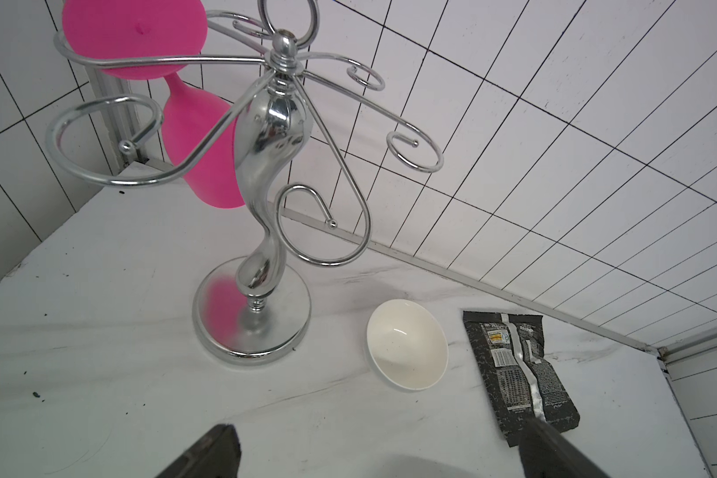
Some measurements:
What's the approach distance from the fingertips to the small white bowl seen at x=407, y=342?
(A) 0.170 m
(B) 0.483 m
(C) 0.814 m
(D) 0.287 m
(D)
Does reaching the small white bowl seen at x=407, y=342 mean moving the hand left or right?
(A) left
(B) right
(B)
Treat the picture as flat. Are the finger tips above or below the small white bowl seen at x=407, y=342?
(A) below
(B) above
(A)
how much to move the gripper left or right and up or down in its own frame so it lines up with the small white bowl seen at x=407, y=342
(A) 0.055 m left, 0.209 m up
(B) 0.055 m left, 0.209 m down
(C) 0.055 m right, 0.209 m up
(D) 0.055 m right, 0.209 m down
(D)
